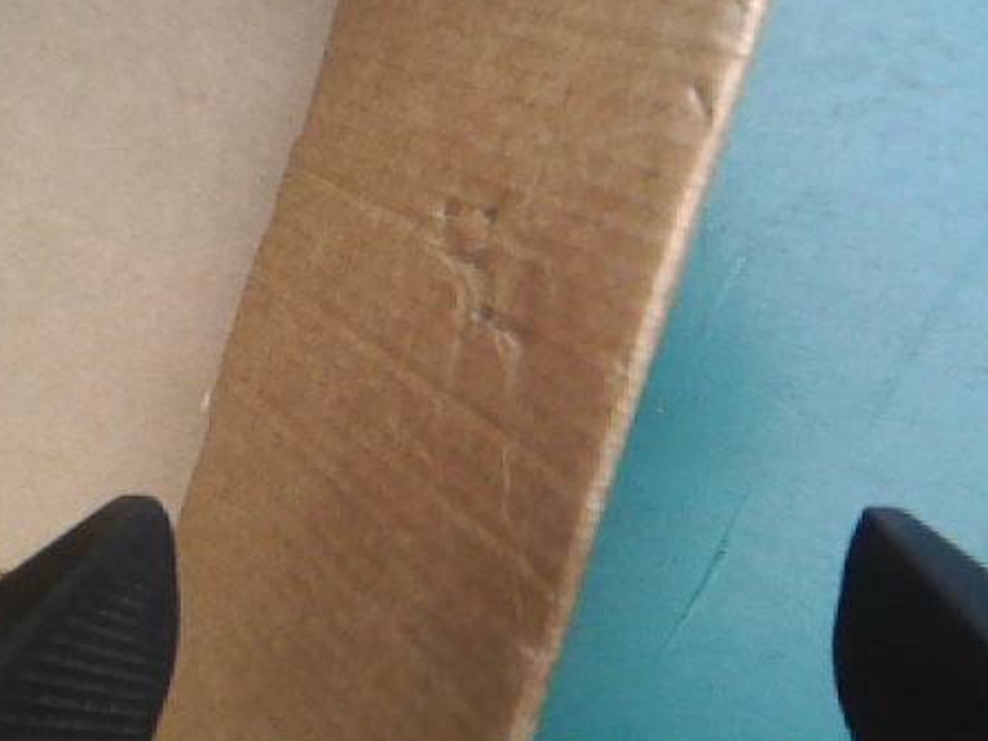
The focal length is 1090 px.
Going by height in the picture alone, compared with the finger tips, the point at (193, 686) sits lower.
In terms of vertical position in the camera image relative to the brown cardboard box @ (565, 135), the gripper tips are further down.
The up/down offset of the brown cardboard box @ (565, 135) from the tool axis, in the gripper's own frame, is 4.2 cm up.
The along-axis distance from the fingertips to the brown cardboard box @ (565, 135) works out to 4.1 cm.
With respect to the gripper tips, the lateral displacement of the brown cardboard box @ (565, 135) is 0.8 cm right.
